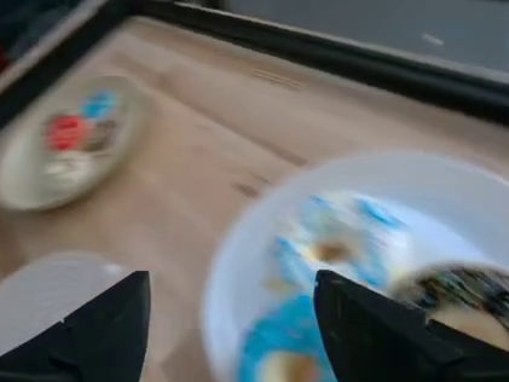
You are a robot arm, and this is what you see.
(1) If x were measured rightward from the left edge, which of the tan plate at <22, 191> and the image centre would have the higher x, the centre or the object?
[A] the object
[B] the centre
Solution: [B]
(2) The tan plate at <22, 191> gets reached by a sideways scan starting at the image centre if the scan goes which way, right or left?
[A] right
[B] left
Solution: [B]
